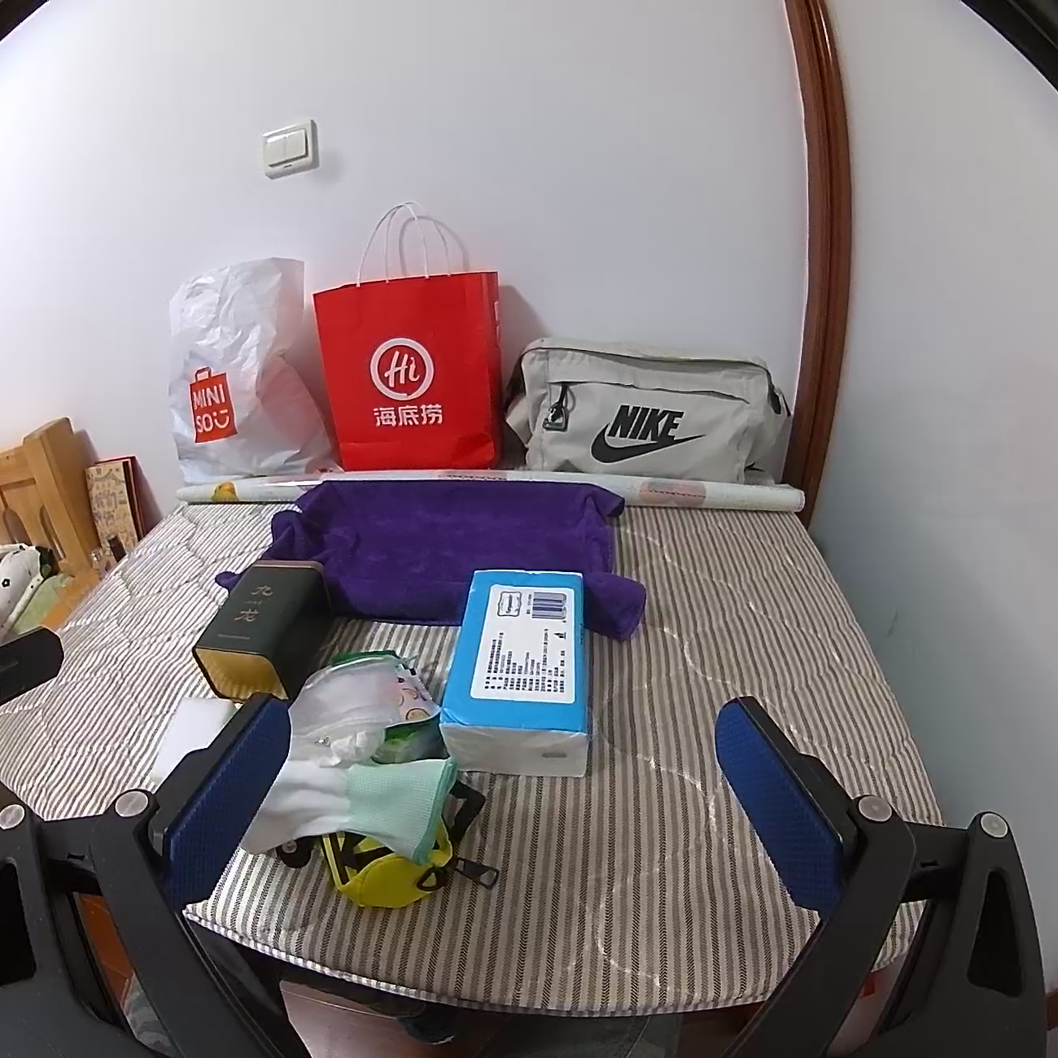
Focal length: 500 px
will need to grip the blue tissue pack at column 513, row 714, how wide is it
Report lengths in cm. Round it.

About 9 cm.

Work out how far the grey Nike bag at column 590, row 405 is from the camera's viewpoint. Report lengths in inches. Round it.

About 24 in.

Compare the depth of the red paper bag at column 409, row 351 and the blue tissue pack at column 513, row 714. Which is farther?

The red paper bag.

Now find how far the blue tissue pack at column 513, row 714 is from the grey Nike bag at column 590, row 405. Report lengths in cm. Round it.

About 43 cm.

